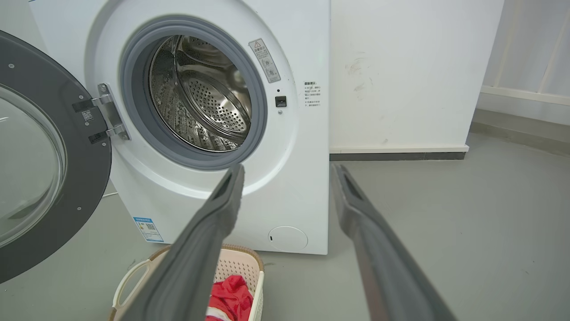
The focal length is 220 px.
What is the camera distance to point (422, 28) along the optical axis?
828 mm

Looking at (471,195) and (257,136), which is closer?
(257,136)

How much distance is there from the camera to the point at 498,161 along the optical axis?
3.330 ft

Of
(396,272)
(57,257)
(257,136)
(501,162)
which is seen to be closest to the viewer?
(396,272)

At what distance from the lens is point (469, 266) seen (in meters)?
0.59

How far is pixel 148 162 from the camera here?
58.5 cm

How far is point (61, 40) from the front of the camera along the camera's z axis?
17.11 inches

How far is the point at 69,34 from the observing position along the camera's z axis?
1.398ft

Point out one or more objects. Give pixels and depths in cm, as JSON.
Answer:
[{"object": "hinge", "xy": [108, 113], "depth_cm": 51.1}, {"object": "steel drum", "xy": [209, 103], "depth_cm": 82.7}]

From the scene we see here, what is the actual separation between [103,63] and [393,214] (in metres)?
0.96

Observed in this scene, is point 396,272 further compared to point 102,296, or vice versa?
point 102,296

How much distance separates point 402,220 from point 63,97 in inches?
39.30

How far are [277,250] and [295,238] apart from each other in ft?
0.27

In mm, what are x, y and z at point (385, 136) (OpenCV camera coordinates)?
(496, -108, 1048)

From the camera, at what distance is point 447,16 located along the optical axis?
79.8cm

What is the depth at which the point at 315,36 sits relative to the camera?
0.37 m

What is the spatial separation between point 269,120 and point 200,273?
16.93 inches

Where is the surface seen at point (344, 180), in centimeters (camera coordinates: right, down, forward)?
(2.7, 1.0, 9.7)
